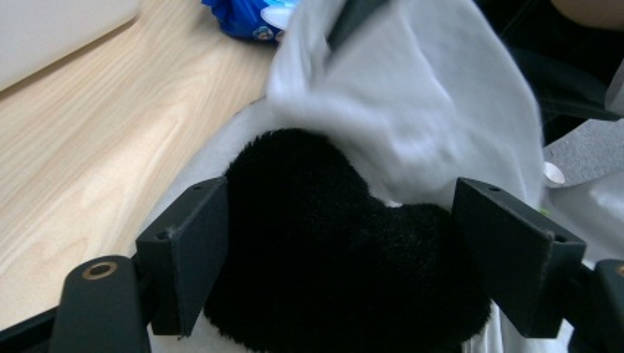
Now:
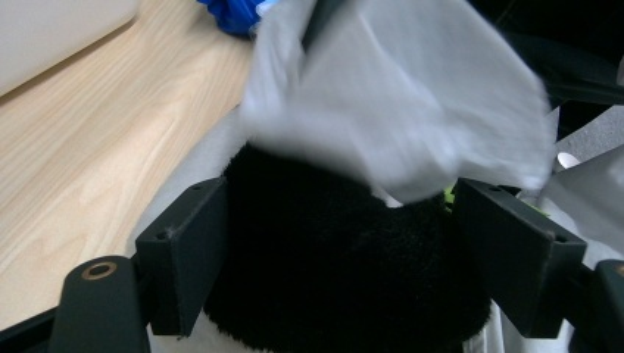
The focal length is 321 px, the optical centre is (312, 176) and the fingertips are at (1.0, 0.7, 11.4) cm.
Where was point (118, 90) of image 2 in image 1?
[119, 90]
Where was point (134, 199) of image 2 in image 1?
[137, 203]
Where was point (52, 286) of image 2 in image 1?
[52, 290]
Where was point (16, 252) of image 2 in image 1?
[15, 255]
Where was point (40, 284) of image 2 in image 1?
[40, 289]
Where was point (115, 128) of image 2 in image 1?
[117, 129]
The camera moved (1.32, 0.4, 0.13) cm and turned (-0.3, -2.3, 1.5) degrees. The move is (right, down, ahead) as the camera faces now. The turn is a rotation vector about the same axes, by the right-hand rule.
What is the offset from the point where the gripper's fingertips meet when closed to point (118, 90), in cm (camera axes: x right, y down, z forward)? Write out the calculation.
Match in image 1: (119, 90)
Lens distortion: small
Corrected for the turn = (119, 90) rotated by (0.3, 2.3, -1.5) degrees = (134, 95)
Shift in x = 134 − 118 = 16 px
Pixels from centre = 134 − 312 = -178 px
Depth = (focal length × move right − pixels from centre × move ahead) ÷ shift = (321 × 1.32 − (-178) × 0.13) ÷ 16 = (423.72 − (-23.14)) ÷ 16 = 446.86 ÷ 16 = 27.9 cm
Right of the camera ≈ -17.0 cm
Down from the camera ≈ -7.6 cm
From the fingertips = (right, down, depth) − fingertips = (-17.0, -7.6, 27.9) − (1.0, 0.7, 11.4) = (-18.0, -8.3, 16.5) cm
Between the fingers? no
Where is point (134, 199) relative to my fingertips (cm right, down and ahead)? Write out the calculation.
Match in image 1: (137, 203)
Lens distortion: small
Corrected for the turn = (137, 203) rotated by (0.3, 2.3, -1.5) degrees = (154, 205)
Shift in x = 154 − 134 = 20 px
Pixels from centre = 154 − 312 = -158 px
Depth = (focal length × move right − pixels from centre × move ahead) ÷ shift = (321 × 1.32 − (-158) × 0.13) ÷ 20 = (423.72 − (-20.54)) ÷ 20 = 444.26 ÷ 20 = 22.2 cm
Right of the camera = (x − centre x) × depth ÷ focal length = (134 − 312) × 22.2 ÷ 321 = -12.3 cm
Down from the camera = (y − centre y) × depth ÷ focal length = (199 − 176) × 22.2 ÷ 321 = 1.6 cm
From the fingertips = (right, down, depth) − fingertips = (-12.3, 1.6, 22.2) − (1.0, 0.7, 11.4) = (-13.3, 0.9, 10.8) cm
Between the fingers? no
